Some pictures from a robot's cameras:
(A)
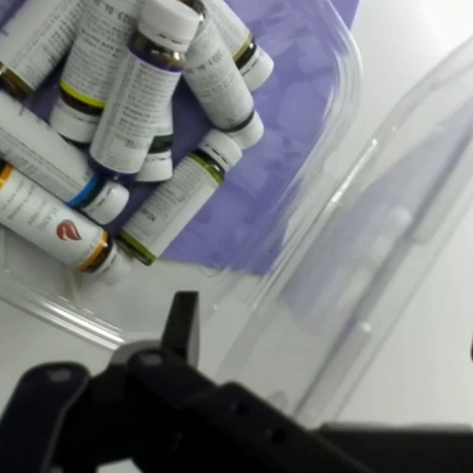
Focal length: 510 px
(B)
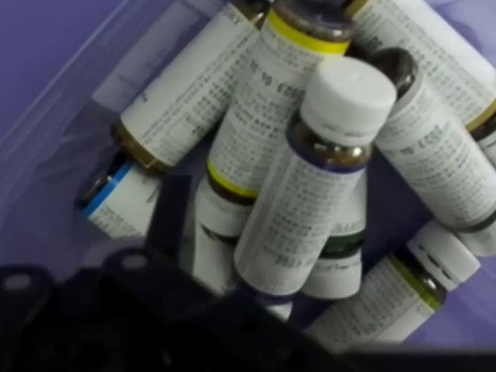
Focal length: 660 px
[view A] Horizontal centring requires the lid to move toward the right.
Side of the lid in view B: right.
